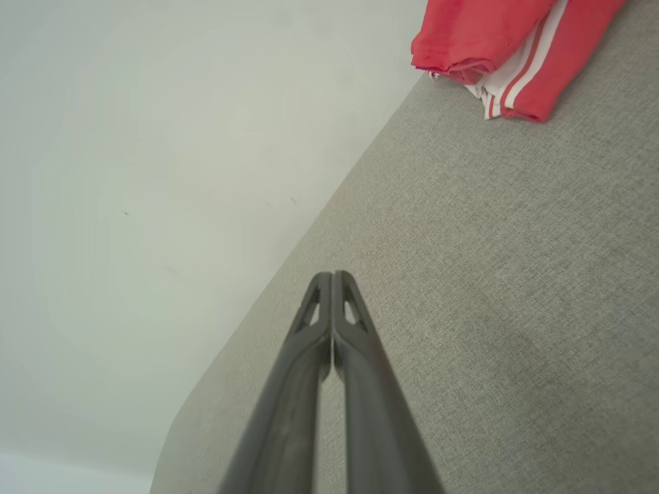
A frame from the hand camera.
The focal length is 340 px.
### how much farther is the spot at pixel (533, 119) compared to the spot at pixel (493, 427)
Around 0.076 meters, I think.

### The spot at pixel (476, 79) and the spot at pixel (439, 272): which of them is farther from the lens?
The spot at pixel (476, 79) is further.

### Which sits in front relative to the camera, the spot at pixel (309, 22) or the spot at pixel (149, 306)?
The spot at pixel (309, 22) is closer to the camera.

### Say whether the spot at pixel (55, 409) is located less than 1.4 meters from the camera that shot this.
Yep.

